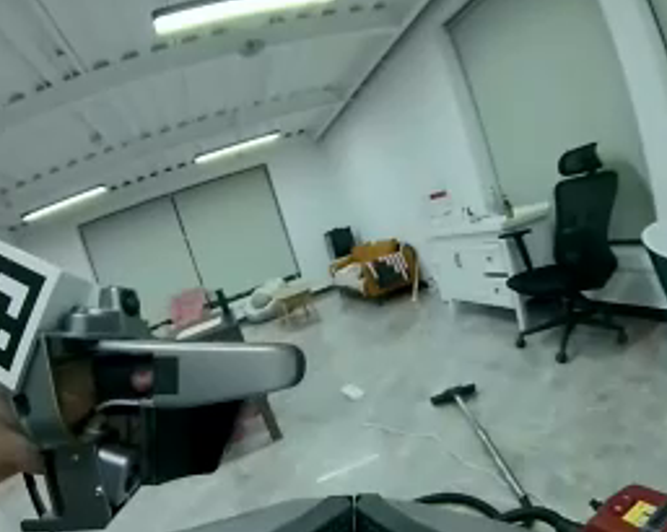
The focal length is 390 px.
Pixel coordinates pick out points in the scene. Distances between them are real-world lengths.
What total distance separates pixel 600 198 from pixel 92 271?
618.7 centimetres

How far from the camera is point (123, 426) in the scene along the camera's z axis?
0.20 m

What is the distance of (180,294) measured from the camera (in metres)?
5.70

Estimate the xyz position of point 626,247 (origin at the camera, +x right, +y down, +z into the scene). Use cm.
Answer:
(190.9, -15.9, 220.5)

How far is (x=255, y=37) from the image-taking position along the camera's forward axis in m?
3.00

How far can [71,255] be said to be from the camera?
17.497 feet

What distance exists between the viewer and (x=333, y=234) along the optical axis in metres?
6.15

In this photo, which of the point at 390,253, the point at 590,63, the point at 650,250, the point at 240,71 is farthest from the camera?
the point at 390,253

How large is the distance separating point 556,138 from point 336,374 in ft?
7.99

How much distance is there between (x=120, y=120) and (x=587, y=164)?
166.14 inches

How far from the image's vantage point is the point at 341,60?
13.803ft

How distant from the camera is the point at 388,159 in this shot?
4.83 metres

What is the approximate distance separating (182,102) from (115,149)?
1130 mm

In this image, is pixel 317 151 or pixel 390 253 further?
pixel 317 151

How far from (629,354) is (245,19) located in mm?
3514

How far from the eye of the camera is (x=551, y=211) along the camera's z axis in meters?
2.61

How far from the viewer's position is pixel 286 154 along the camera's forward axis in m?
6.05

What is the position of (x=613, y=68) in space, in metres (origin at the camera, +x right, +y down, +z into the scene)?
(1.689, -1.256, 1.991)

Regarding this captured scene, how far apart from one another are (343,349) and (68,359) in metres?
3.42

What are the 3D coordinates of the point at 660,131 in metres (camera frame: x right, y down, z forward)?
(1.761, -0.784, 1.726)

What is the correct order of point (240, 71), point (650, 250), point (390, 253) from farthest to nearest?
point (390, 253)
point (240, 71)
point (650, 250)

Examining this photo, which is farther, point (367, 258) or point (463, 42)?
point (367, 258)

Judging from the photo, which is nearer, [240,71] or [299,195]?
[240,71]
